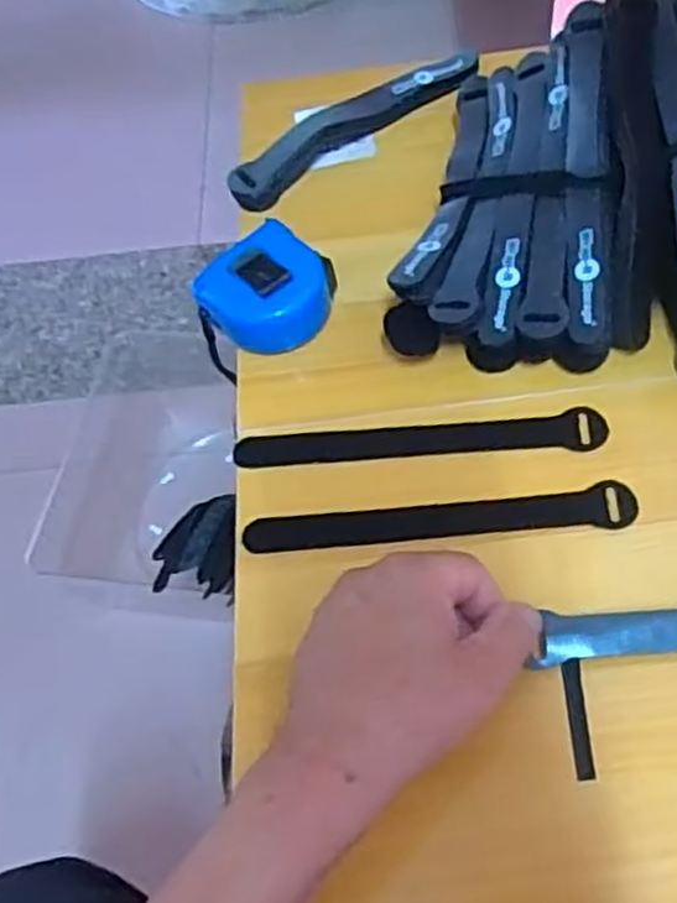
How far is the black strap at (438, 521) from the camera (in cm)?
44.7
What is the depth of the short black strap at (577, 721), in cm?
39.3
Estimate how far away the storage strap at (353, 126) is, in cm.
58.3
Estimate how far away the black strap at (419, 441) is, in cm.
47.3
